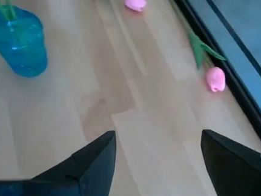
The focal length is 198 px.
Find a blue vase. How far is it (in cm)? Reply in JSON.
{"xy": [16, 41], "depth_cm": 25.0}
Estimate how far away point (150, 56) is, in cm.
38.4
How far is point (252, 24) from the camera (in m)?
1.935
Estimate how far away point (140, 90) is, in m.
0.347
